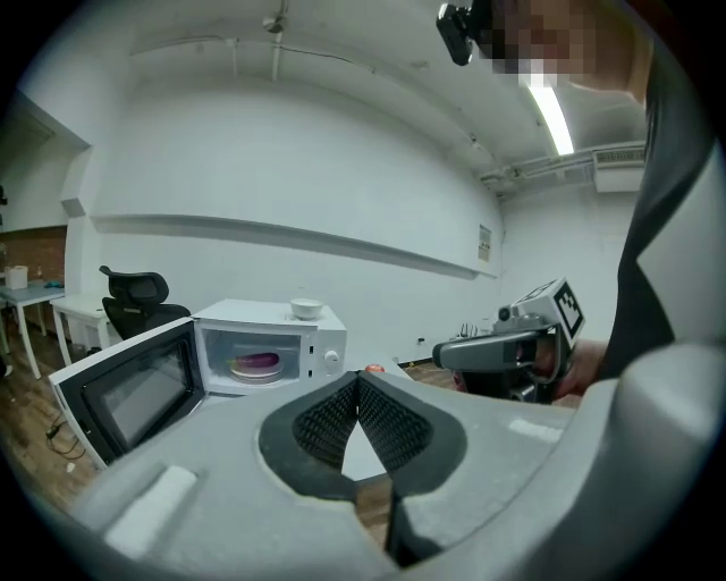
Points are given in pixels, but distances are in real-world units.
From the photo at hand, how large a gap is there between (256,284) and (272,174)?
3.031ft

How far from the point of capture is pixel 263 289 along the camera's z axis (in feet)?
4.421

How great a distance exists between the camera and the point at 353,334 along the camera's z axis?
1750 mm

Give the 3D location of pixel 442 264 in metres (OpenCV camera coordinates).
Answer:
(1.125, -0.321, 2.177)

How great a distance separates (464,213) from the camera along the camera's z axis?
2167 mm

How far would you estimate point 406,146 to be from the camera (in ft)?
5.318

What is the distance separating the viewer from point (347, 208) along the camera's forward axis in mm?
1453

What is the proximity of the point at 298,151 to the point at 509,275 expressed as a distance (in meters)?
3.919

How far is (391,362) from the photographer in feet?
2.650

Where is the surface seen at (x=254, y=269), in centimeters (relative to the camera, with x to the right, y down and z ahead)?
(-87.7, -16.0, 129.7)

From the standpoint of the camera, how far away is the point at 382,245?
1659 millimetres

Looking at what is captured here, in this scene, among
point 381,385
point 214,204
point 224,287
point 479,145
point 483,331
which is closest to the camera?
point 381,385

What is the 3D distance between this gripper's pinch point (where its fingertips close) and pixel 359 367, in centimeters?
69.2

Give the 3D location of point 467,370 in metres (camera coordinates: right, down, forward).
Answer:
(0.098, 0.075, 0.132)

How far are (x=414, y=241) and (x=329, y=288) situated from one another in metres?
1.057

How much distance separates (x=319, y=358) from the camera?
45.1 centimetres

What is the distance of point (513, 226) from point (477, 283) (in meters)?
1.530

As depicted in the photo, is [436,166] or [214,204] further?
[436,166]

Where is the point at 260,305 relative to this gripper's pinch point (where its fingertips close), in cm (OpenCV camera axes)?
(-37.5, 1.0, 47.0)

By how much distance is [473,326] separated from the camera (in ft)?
8.965

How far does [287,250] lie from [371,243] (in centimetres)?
77.2

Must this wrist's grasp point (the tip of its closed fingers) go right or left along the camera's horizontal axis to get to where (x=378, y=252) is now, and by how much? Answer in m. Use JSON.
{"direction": "right", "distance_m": 0.182}

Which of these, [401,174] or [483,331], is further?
[483,331]

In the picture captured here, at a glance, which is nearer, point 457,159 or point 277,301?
point 277,301

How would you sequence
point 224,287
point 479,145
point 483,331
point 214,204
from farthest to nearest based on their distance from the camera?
point 483,331
point 479,145
point 224,287
point 214,204

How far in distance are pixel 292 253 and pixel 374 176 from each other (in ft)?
3.598

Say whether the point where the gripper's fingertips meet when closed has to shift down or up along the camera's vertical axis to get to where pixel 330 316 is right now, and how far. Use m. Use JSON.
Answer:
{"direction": "down", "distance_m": 0.041}
